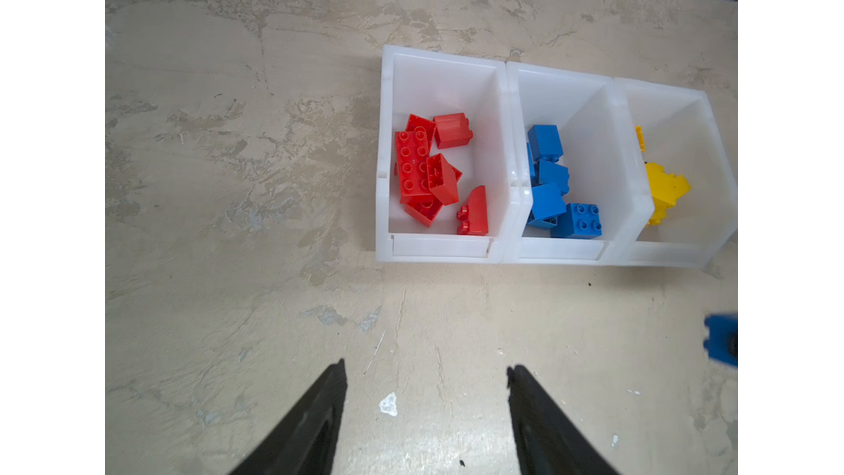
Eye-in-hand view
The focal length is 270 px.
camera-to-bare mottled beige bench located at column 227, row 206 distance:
0.265m
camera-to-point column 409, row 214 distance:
0.285m
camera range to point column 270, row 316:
0.246m
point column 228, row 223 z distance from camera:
0.261m
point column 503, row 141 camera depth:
0.239m
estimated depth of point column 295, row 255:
0.263m
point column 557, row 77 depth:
0.263m
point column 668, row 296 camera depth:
0.307m
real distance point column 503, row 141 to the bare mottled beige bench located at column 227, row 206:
0.271m
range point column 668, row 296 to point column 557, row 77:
0.270m
